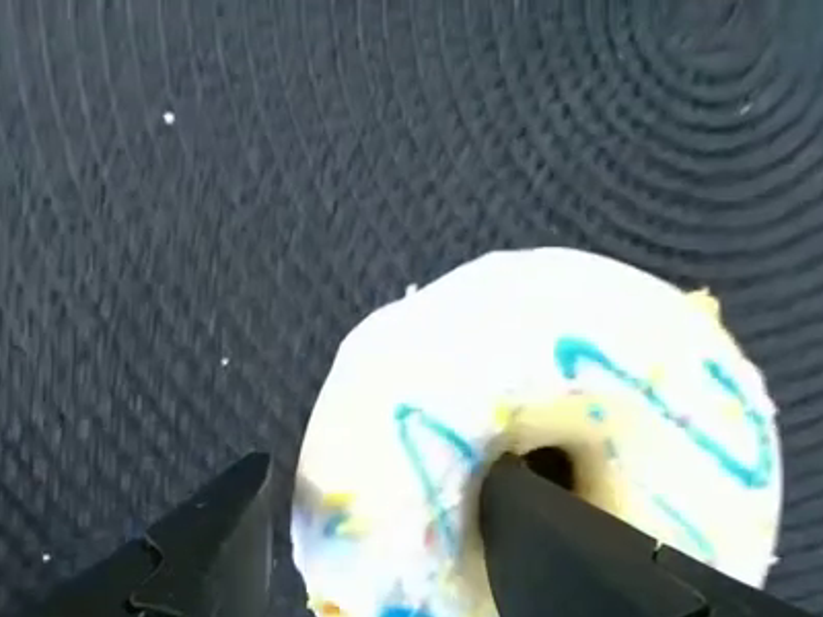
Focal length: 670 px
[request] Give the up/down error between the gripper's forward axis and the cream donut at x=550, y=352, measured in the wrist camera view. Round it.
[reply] 1 inch up
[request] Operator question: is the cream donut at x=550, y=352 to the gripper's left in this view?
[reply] no
